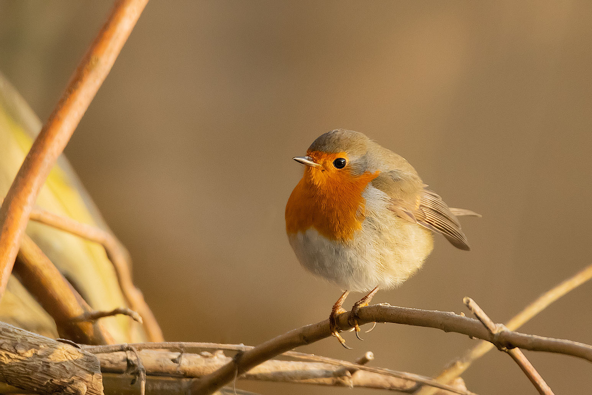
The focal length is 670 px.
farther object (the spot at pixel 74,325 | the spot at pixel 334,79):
the spot at pixel 334,79
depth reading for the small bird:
13.4 inches
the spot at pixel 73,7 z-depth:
18.6 inches
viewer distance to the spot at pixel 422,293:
18.7 inches
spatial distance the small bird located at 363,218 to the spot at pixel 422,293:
6.1 inches
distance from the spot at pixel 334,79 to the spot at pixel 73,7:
7.5 inches
